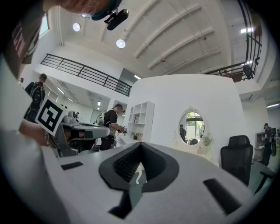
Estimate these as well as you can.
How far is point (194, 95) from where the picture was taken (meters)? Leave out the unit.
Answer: 1.071
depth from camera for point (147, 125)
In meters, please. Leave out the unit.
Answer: 1.701
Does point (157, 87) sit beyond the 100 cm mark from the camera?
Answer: Yes.
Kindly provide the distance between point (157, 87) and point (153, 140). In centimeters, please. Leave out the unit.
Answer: 163.9
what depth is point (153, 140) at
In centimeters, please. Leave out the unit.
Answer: 157.6
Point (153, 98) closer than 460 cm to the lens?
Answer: Yes.
